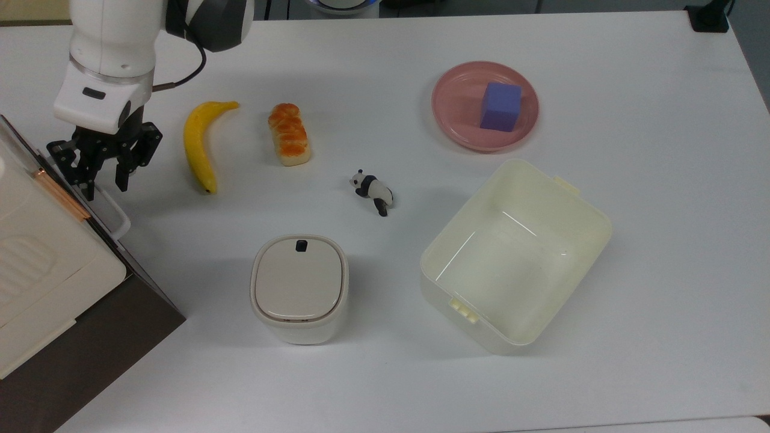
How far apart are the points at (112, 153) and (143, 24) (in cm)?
21.5
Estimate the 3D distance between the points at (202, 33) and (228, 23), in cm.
3.4
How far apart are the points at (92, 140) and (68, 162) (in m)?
0.039
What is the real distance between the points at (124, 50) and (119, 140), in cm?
13.4
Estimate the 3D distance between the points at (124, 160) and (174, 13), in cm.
21.5
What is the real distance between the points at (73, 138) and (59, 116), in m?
0.106
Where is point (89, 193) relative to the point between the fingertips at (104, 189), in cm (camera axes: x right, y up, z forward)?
-0.4, -0.7, -3.0
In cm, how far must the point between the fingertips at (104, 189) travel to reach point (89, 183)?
4.5
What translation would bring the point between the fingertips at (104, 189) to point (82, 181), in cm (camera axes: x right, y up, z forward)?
-0.2, 0.8, -5.1
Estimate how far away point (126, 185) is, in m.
0.758
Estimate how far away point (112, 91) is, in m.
0.577
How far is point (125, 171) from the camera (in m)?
0.741
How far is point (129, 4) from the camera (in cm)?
52.0
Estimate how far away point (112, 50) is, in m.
0.552
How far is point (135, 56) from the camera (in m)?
0.570
